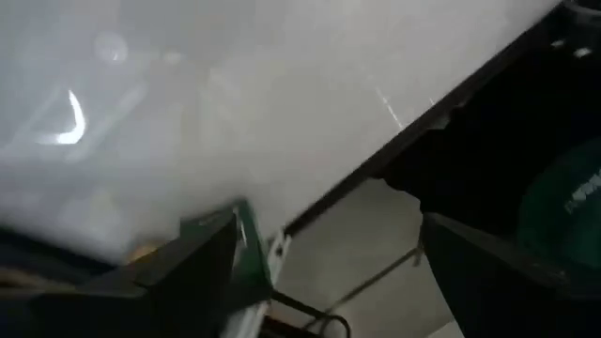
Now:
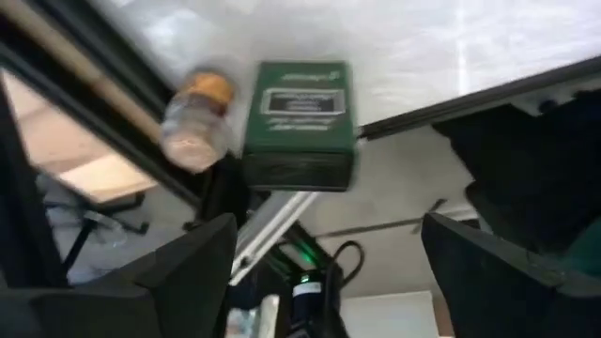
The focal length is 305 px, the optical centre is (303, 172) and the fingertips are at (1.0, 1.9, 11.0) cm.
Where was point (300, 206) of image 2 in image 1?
[258, 311]
